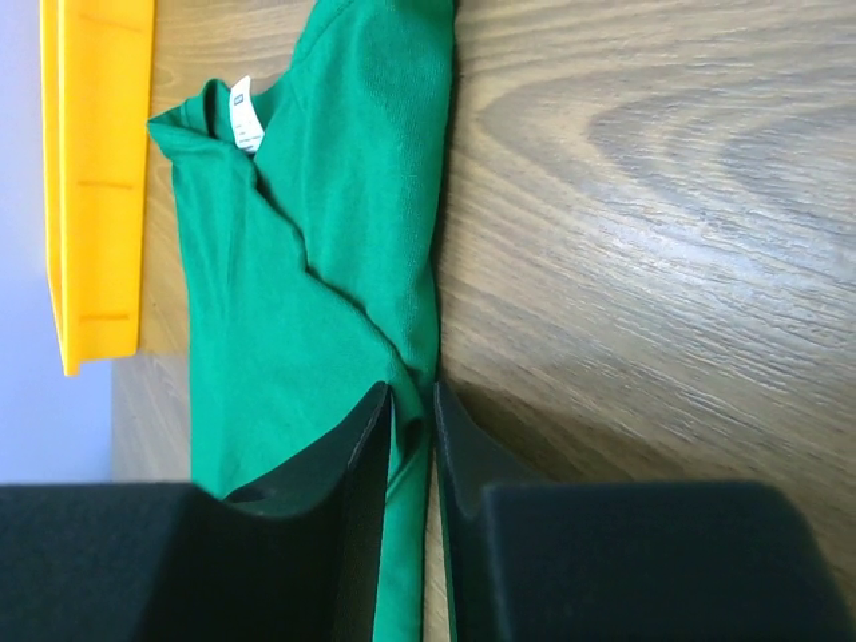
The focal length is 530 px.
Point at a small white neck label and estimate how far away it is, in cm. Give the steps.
Position in the image: (241, 114)
Opposite edges: (236, 83), (253, 154)
Size in pixels = √((253 − 236)² + (154 − 83)²) = 73 px
True size ≈ 3.1 cm
Depth = focal length × true size ÷ size in pixels = 530 × 3.1 ÷ 73 = 22.5 cm
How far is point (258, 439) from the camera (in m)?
0.241
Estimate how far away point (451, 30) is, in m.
0.138
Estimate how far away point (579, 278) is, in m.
0.116
